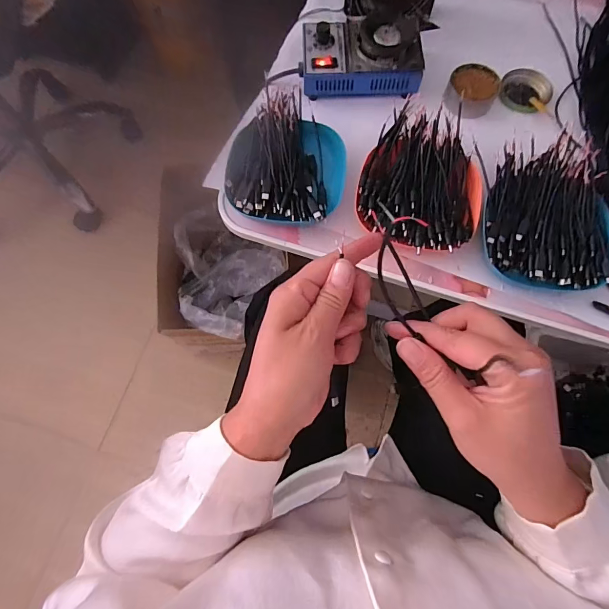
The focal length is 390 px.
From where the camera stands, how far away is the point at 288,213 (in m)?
0.446

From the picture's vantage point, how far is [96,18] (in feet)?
3.787

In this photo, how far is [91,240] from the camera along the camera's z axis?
50.99 inches

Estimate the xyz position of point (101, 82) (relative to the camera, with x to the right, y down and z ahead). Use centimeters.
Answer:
(-66.4, -72.8, 127.5)

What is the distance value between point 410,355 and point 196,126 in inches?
60.09

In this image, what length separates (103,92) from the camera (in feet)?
4.258

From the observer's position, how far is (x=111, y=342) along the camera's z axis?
4.395ft

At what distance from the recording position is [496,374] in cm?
22.6

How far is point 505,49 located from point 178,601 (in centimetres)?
72.5

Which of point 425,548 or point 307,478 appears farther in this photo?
point 307,478

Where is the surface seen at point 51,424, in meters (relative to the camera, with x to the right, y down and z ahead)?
(-0.766, 0.364, 1.178)

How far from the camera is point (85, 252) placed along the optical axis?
1296mm

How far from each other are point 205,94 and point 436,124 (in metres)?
1.245

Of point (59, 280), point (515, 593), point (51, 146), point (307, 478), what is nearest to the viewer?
point (515, 593)

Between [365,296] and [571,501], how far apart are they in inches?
6.97

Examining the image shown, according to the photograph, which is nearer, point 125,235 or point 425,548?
point 425,548

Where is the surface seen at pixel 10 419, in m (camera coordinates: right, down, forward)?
(-0.858, 0.335, 1.134)

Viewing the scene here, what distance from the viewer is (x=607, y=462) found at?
0.534m

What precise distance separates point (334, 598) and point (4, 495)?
1.264m

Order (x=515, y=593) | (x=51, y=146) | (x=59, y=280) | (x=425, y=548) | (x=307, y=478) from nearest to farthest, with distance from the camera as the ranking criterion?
(x=515, y=593), (x=425, y=548), (x=307, y=478), (x=51, y=146), (x=59, y=280)

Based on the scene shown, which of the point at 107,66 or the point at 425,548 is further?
the point at 107,66

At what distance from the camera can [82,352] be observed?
1.295 m

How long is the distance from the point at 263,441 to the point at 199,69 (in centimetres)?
148.5
